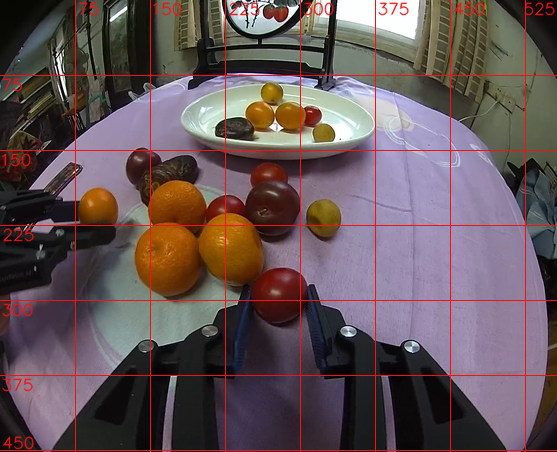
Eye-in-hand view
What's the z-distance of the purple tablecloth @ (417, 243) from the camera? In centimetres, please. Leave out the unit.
15.8

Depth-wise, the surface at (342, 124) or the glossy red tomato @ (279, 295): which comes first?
glossy red tomato @ (279, 295)

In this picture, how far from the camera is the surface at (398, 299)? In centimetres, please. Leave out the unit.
12.9

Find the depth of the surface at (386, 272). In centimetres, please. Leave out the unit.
14.3

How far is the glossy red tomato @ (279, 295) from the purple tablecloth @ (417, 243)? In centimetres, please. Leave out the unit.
13.2

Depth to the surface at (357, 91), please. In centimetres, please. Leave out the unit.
39.6

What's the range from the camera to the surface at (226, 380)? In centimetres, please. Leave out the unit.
9.8

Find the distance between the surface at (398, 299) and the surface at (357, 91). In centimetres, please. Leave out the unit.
48.1

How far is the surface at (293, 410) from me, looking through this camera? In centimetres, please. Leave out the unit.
8.9

